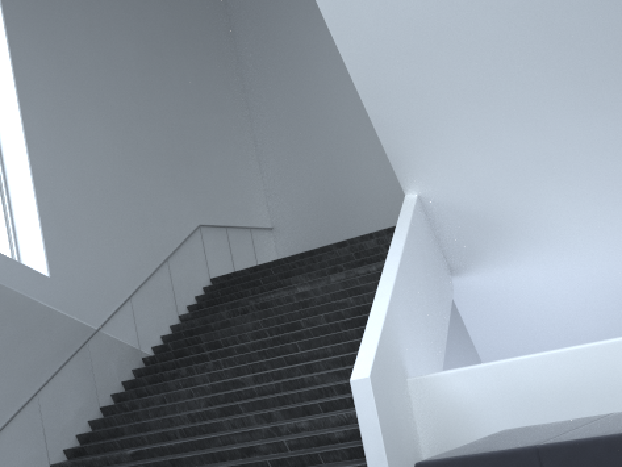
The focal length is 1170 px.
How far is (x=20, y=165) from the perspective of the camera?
1926 cm

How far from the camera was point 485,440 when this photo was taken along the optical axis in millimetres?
9998

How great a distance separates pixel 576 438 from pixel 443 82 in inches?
302

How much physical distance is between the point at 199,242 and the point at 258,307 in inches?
141

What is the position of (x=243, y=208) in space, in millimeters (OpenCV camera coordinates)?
(-1459, -553, 25859)

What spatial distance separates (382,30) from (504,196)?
352 cm

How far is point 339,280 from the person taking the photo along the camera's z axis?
19.9 m

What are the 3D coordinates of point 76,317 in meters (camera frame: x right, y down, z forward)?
(-3.78, 1.36, 19.40)

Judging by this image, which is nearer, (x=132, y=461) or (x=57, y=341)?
(x=132, y=461)

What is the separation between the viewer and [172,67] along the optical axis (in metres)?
24.4

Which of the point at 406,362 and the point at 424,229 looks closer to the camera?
the point at 406,362

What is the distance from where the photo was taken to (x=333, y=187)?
25.7 metres

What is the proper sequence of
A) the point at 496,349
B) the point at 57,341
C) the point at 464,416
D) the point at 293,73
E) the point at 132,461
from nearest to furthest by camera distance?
the point at 464,416 < the point at 132,461 < the point at 57,341 < the point at 496,349 < the point at 293,73

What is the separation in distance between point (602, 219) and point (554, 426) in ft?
24.0

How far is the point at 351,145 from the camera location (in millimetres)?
25365

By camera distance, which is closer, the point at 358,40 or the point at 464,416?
the point at 464,416

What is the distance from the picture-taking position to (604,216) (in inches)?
650

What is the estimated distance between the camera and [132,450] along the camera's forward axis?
55.0 ft

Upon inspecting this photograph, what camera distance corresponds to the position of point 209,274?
23775 millimetres

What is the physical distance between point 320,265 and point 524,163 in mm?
5750

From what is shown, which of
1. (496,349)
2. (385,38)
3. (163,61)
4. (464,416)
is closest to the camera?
(464,416)

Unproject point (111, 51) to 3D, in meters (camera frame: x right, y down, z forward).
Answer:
(-3.74, -3.42, 22.27)

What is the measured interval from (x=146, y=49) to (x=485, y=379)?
496 inches
